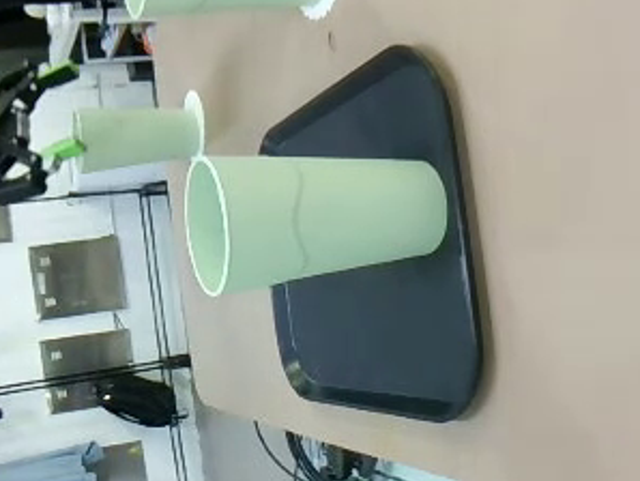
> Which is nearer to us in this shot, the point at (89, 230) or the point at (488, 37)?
the point at (488, 37)
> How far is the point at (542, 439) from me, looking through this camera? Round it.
44 cm
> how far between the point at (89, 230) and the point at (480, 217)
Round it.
393 cm
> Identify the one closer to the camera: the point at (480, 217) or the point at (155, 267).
the point at (480, 217)
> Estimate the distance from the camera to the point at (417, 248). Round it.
52 cm
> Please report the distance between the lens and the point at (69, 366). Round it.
401 cm
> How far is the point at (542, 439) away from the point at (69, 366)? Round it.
390 cm
